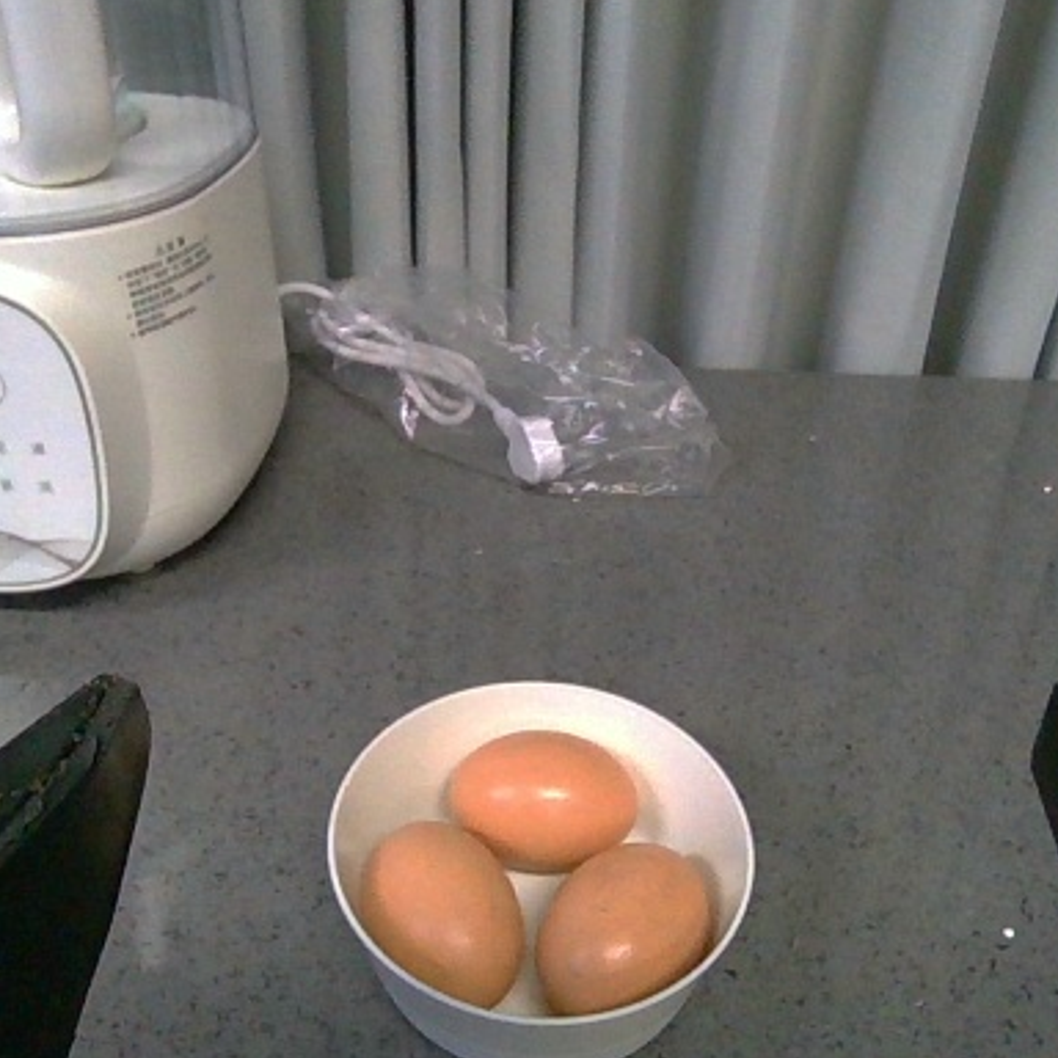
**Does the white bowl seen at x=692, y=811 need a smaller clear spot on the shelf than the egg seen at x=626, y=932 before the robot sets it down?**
No

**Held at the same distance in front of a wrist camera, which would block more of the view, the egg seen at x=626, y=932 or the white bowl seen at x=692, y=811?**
The white bowl

